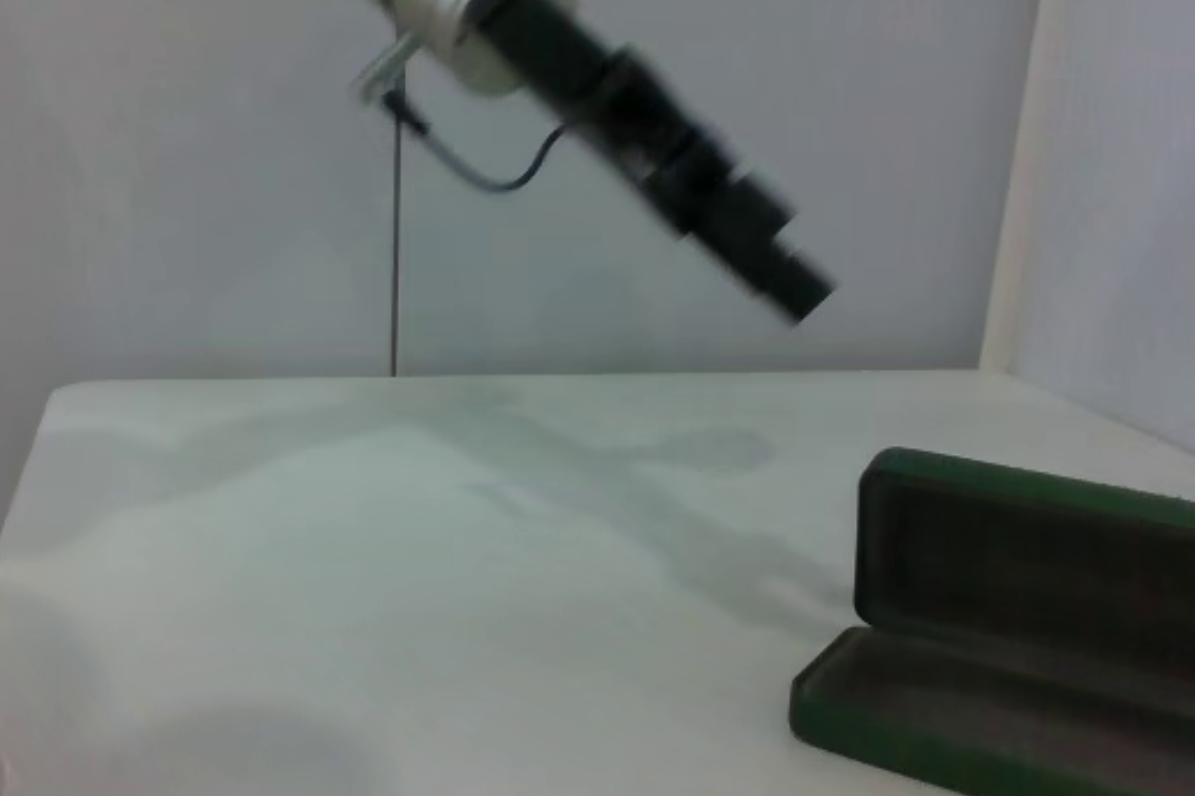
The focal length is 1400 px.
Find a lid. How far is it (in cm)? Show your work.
Position in the image: (976, 551)
Opposite edges: (1017, 645), (1044, 476)
Apparent size = √((1044 - 1017)² + (645 - 476)²) = 171 px
Actual size ≈ 5.6 cm
Distance from the camera = focal length × actual size / apparent size = 1400 × 5.6 / 171 = 45.8 cm
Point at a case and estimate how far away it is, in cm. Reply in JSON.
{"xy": [1017, 674], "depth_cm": 46.1}
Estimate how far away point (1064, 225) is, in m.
0.834
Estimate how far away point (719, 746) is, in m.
0.445
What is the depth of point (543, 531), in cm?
60.6
